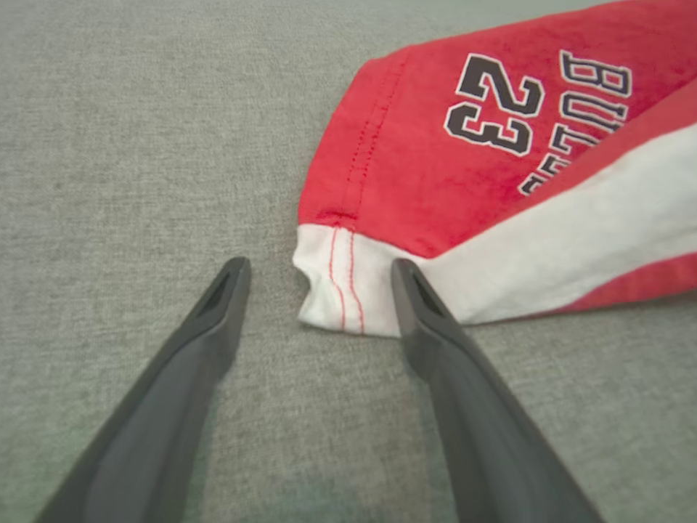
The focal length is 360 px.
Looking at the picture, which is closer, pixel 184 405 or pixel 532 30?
pixel 184 405

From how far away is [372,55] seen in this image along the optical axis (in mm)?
180

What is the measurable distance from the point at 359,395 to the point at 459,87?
0.116 m

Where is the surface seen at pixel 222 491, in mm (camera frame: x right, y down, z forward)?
(-25, 46, 68)

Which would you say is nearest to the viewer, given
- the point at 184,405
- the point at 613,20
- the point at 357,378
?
the point at 184,405

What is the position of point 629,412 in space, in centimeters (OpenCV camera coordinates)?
(7.3, 4.0, 9.9)

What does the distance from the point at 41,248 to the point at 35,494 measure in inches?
2.28

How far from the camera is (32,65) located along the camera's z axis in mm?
124

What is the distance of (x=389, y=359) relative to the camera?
91 millimetres

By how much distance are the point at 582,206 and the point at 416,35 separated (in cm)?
16.1

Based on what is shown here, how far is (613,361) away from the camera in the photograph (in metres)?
0.106

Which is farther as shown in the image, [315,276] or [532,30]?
[532,30]

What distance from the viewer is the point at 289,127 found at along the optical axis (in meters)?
0.132

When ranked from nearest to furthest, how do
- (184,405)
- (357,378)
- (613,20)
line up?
(184,405) → (357,378) → (613,20)

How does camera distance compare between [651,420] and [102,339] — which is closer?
[102,339]

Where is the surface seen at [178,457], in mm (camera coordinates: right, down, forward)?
(-30, 35, 61)

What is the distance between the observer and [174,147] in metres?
0.114

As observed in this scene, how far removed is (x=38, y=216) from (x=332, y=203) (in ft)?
0.278

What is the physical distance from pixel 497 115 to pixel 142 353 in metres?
0.138

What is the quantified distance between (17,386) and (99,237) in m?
0.040

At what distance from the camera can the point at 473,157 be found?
128mm

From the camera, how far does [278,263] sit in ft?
0.323

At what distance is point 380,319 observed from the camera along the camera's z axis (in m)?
0.096
